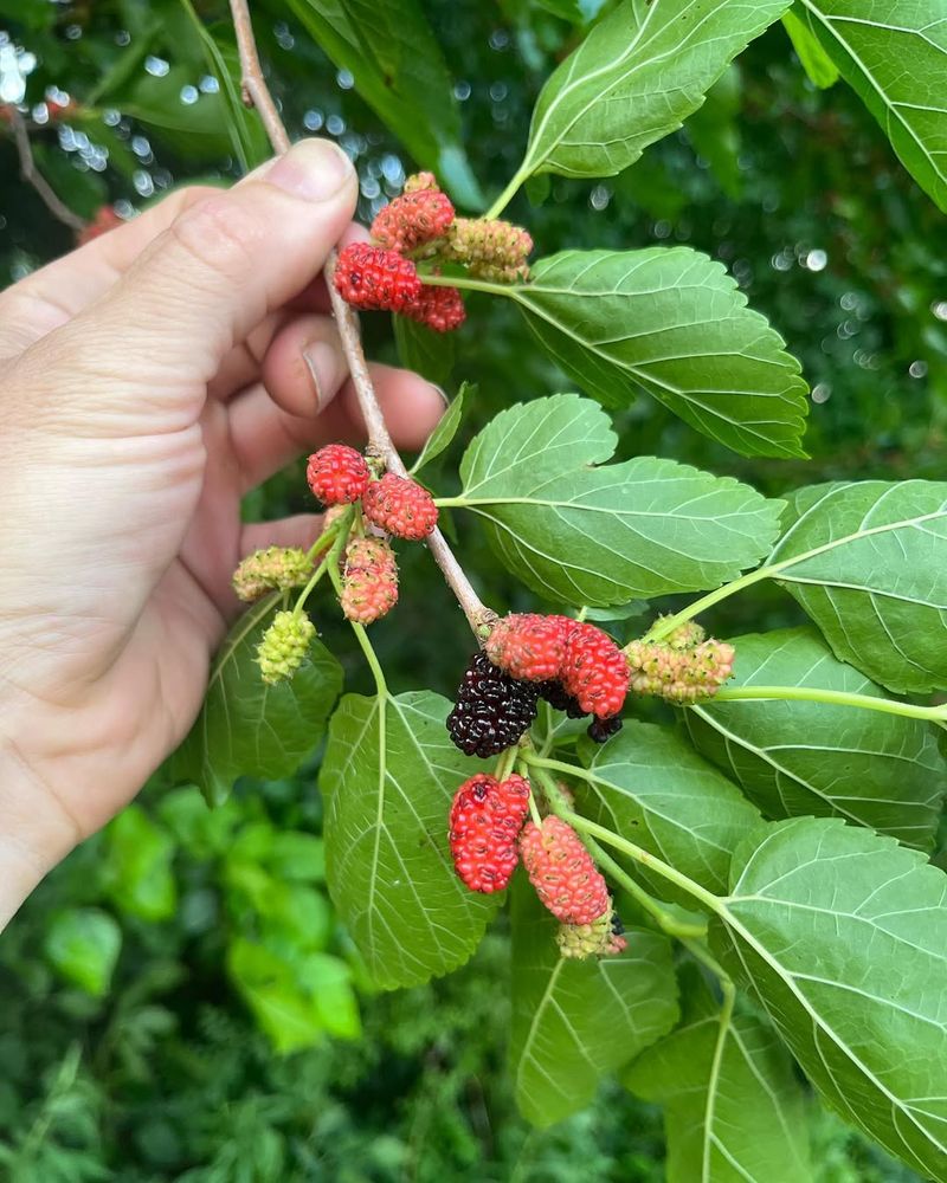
- the unripe green mulberry at (x=271, y=571) major axis length (cm): 1.6
- farther from lens, the mulberry fruit cluster at (x=431, y=244) or the dark purple mulberry at (x=490, y=709): mulberry fruit cluster
- the mulberry fruit cluster at (x=431, y=244) grip opening (cm): 4.1
- width of the green leaf at (x=605, y=510) (cm): 3.4
- camera depth of the unripe green mulberry at (x=271, y=571) (cm): 26.5
